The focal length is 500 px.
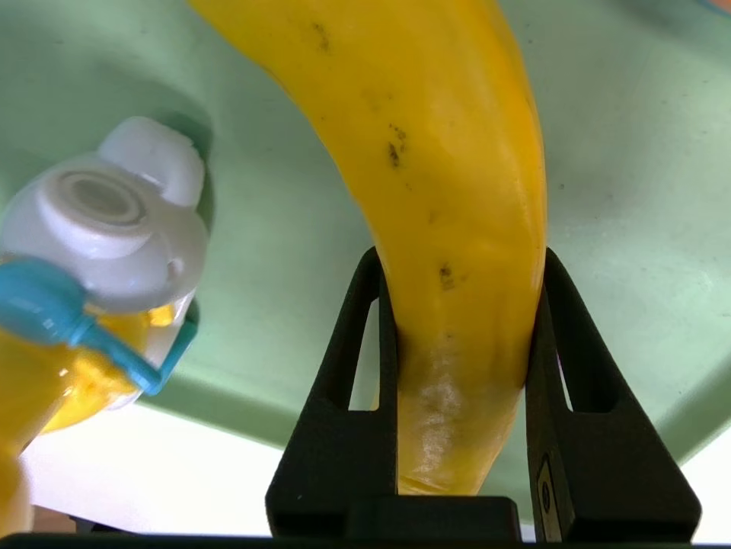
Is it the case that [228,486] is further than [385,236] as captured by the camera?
Yes

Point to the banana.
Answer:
[452, 152]

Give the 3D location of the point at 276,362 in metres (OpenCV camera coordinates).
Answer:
(-0.030, 0.030, 0.172)

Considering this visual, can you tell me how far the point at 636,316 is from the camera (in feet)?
0.446

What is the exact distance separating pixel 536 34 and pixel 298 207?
0.236 feet

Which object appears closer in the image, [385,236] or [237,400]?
[385,236]

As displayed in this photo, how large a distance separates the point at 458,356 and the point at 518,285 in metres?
0.020

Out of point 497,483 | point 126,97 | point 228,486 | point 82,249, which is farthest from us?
point 228,486

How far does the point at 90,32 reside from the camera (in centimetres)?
12.0

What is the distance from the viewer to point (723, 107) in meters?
0.102

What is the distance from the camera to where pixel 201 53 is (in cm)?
11.8

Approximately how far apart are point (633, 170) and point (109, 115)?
131 mm

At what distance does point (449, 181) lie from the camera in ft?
0.258

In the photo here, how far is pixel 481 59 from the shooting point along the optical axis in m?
0.071

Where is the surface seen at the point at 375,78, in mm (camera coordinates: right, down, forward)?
(2, -29, 73)

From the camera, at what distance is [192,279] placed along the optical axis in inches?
4.99

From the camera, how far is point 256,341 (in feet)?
0.553

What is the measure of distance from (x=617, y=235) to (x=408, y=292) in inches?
2.59
